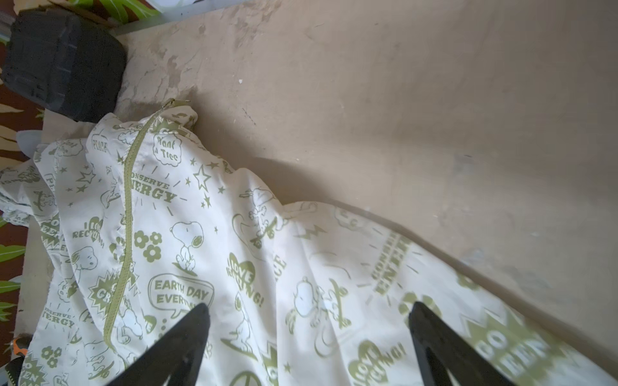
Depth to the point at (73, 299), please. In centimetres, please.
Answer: 31.7
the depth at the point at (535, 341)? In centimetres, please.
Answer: 14.8
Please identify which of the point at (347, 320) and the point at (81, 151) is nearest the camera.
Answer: point at (347, 320)
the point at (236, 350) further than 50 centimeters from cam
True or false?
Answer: False
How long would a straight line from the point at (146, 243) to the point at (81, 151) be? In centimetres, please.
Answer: 21.3
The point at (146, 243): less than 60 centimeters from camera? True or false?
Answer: True
